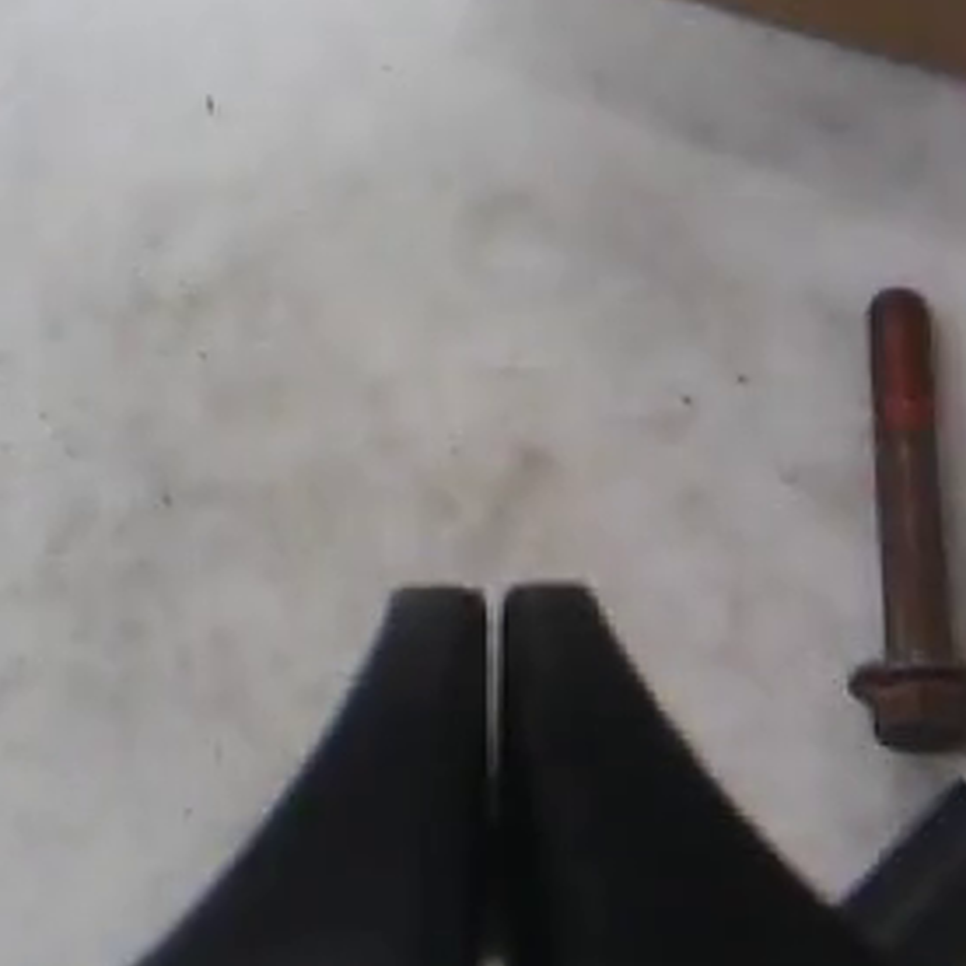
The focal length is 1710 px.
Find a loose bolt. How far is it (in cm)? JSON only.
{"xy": [908, 509], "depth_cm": 26.1}
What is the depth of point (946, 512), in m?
0.267
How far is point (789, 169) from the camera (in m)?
0.307
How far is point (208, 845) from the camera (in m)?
0.289
